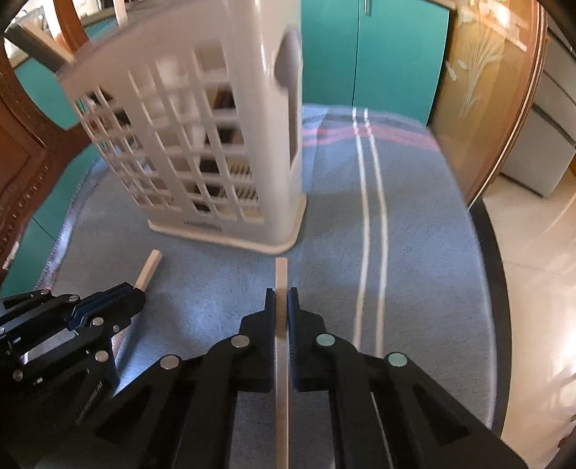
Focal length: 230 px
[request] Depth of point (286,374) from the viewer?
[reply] 11.3 centimeters
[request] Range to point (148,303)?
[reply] 14.3 centimeters
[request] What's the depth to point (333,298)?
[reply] 13.8 centimeters
